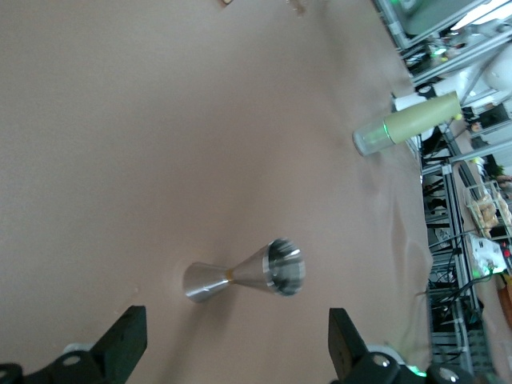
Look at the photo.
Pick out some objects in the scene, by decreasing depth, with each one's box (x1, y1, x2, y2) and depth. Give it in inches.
light green bottle: [353, 91, 462, 156]; 27.1 in
silver metal jigger: [183, 238, 305, 302]; 10.6 in

